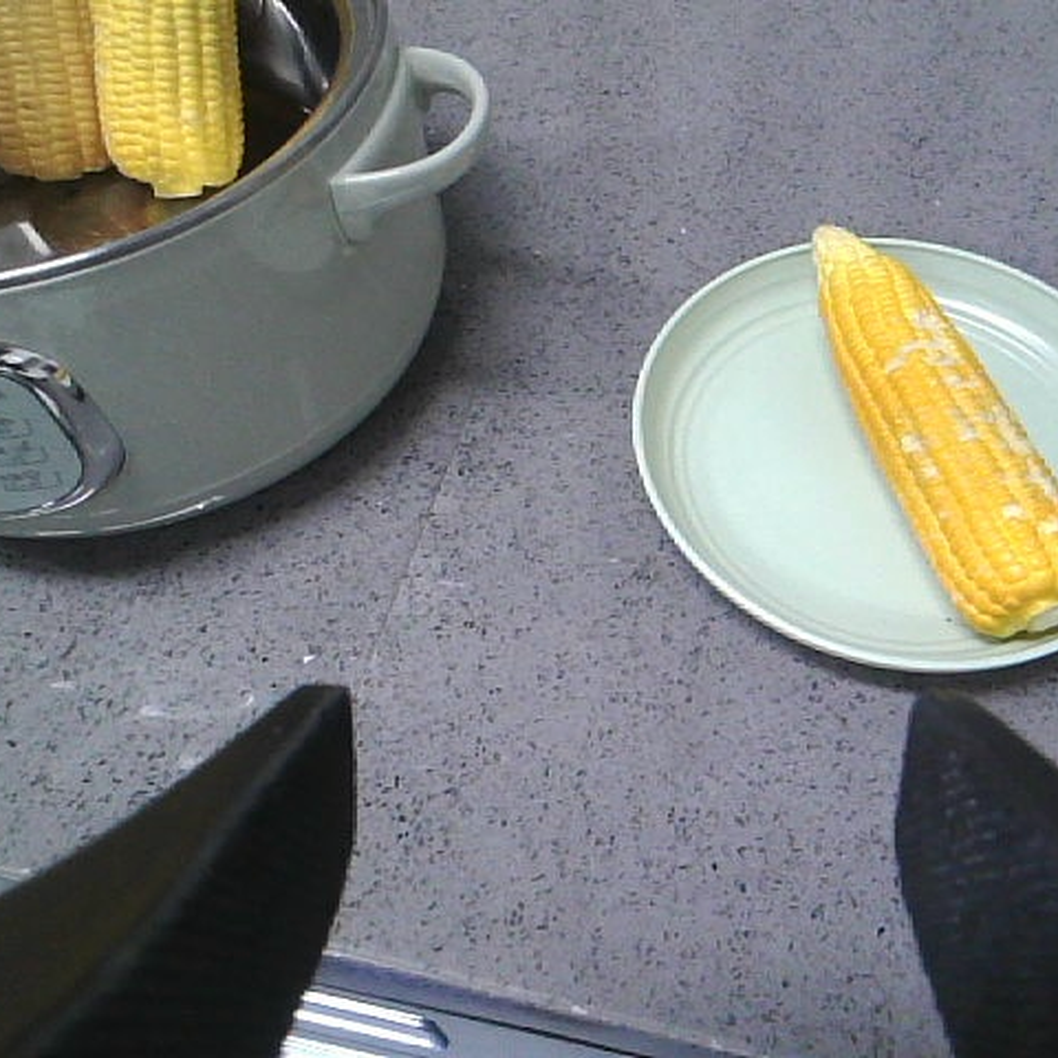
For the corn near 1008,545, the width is 4 centimetres.
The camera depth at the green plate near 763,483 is 40 centimetres.
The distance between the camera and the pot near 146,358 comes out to 32 centimetres.
